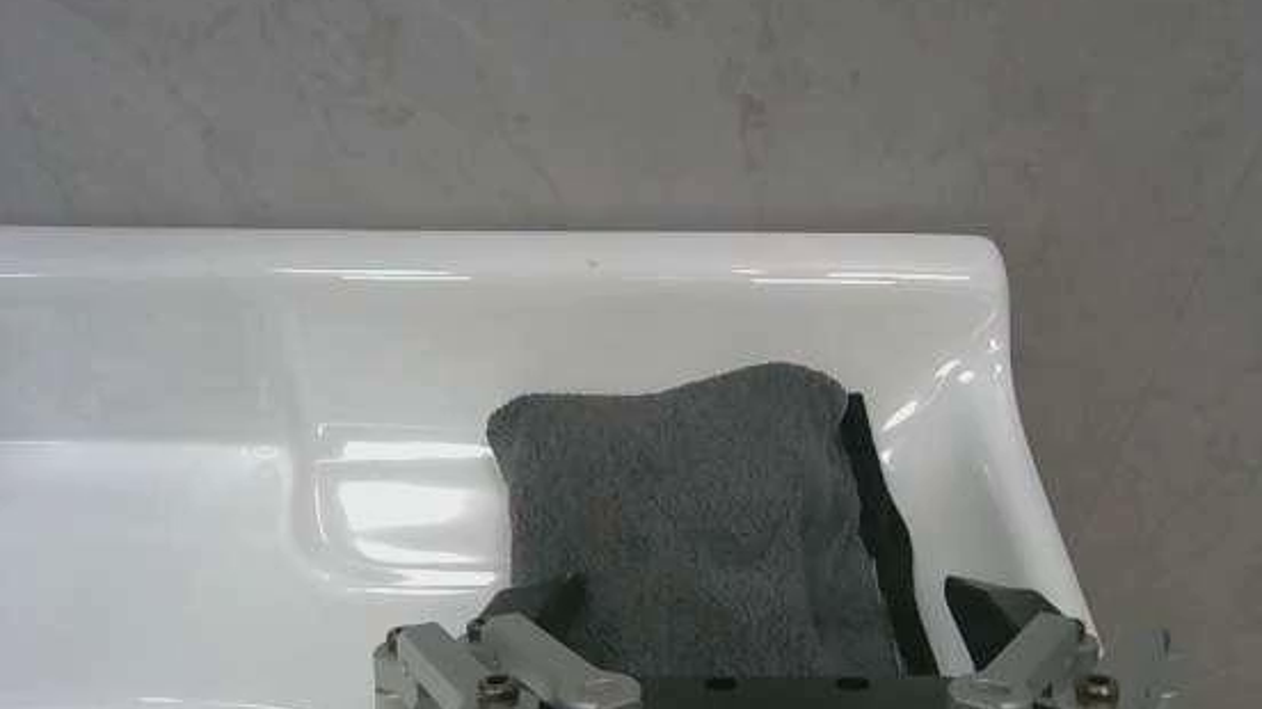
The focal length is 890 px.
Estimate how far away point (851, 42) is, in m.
0.243
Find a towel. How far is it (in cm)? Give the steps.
Position in the image: (687, 506)
Edges: (511, 562), (896, 512)
Size in pixels = sqrt((896 - 511)^2 + (562 - 512)^2) = 388 px
Actual size: about 10.5 cm
Depth = focal length * actual size / size in pixels = 890 * 10.5 / 388 = 24.1 cm
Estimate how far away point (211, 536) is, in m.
0.272
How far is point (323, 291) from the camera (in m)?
0.262
